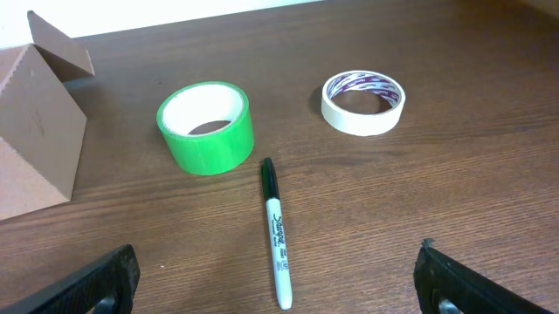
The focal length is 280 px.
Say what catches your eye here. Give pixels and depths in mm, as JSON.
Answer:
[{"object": "green roll", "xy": [210, 149], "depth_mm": 259}, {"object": "marker", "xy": [277, 235], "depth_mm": 226}]

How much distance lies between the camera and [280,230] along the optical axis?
0.230m

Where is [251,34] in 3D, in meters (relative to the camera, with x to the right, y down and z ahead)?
(-0.043, -0.211, 0.489)

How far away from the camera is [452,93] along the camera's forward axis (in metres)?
0.349

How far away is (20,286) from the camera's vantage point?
222mm

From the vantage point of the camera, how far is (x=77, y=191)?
0.281m

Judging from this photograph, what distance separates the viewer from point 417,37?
1.478 feet

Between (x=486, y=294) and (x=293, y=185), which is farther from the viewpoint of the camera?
(x=293, y=185)

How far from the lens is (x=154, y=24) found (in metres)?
0.541

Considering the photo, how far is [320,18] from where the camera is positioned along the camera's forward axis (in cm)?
51.7

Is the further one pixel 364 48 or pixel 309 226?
pixel 364 48

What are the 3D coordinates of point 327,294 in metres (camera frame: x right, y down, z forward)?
(0.037, 0.101, 0.205)

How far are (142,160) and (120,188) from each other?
39mm

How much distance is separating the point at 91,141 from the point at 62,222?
0.108m

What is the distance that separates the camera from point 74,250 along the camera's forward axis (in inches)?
9.41

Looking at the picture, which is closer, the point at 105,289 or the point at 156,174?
the point at 105,289

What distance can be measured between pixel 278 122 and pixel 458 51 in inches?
11.85

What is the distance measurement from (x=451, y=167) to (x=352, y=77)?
0.153 metres
